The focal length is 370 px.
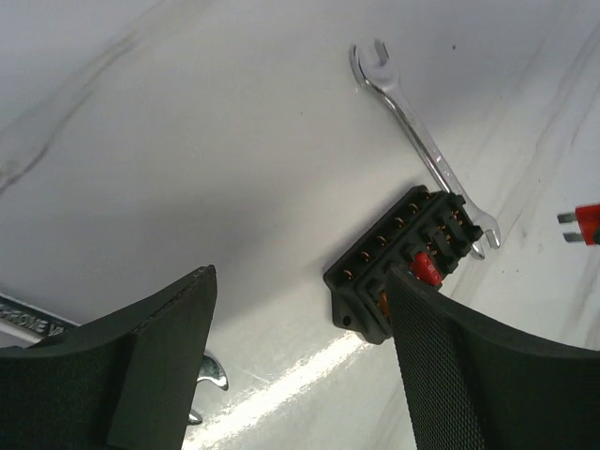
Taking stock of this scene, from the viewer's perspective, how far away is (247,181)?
0.192 meters

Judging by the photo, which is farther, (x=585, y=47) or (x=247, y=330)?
(x=585, y=47)

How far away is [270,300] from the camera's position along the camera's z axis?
0.628 feet

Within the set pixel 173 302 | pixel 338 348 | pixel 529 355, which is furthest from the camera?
pixel 338 348

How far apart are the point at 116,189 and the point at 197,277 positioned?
0.070m

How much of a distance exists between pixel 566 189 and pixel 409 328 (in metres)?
0.303

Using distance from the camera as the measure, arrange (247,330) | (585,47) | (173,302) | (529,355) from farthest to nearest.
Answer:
(585,47)
(247,330)
(173,302)
(529,355)

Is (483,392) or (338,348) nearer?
(483,392)

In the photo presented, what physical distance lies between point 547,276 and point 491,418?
28.8cm

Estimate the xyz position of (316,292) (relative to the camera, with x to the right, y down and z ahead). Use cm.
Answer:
(0.9, 3.6, 20.4)

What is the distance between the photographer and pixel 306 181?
0.680 ft

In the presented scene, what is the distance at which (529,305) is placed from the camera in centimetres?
28.9

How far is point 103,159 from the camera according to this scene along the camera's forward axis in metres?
0.162

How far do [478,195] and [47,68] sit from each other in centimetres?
27.2

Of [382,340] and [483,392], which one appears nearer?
[483,392]

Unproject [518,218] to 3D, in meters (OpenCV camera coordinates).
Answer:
(0.176, -0.006, 0.293)

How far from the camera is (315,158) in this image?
0.212 metres

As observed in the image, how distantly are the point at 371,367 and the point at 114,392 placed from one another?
0.573ft

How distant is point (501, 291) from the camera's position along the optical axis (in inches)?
10.82

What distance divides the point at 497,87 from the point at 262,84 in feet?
0.678

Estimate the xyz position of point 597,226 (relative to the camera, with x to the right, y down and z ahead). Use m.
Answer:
(0.110, 0.000, 0.134)

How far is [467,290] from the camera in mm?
259

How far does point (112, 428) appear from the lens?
69mm
